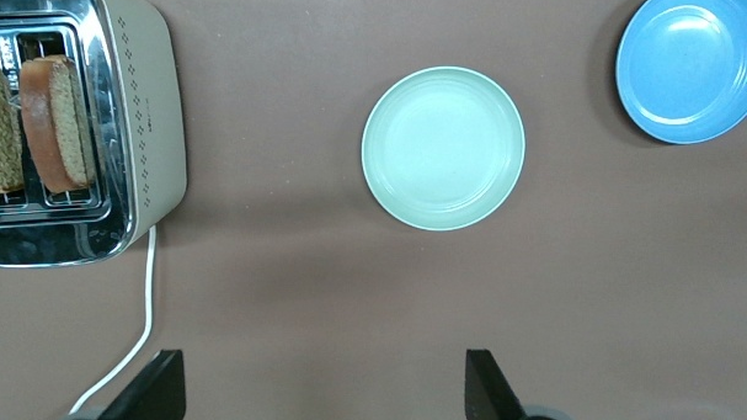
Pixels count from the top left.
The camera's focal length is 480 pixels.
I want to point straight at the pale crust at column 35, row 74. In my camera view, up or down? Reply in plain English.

It's up.

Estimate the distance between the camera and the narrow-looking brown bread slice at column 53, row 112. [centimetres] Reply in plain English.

Estimated at 34.3 cm.

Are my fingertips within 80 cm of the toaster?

Yep.

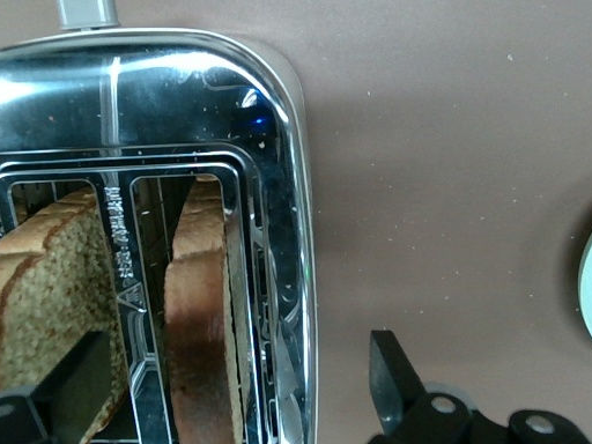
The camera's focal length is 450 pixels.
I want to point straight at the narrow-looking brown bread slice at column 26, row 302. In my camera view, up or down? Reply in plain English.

It's up.

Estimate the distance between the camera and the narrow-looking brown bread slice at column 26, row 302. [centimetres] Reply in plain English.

Estimated at 16.6 cm.

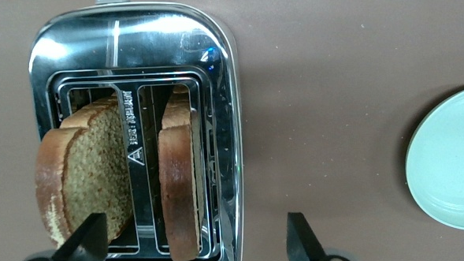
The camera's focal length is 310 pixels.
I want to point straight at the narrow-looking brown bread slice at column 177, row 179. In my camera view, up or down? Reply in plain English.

It's up.

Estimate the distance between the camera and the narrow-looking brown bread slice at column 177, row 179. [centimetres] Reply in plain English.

Estimated at 18.5 cm.

